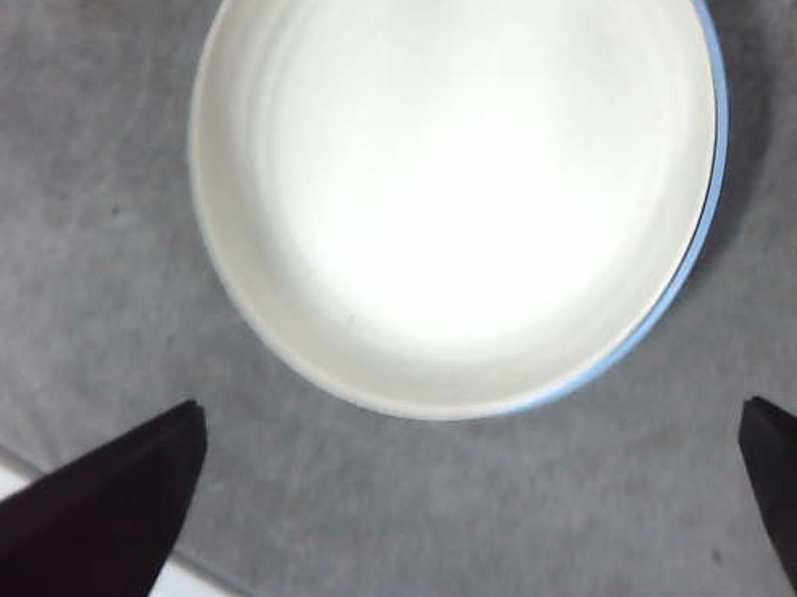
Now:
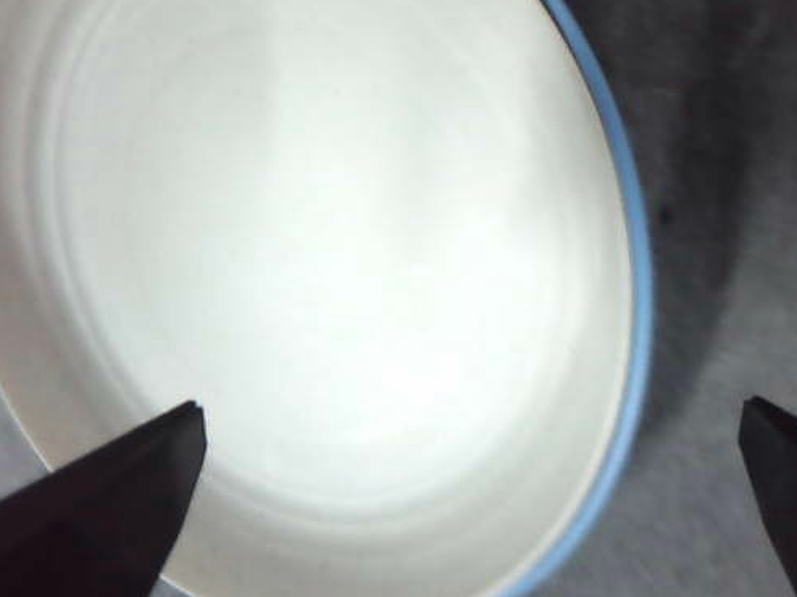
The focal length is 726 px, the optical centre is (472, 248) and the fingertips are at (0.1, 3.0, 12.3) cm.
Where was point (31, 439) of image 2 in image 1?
[225, 267]
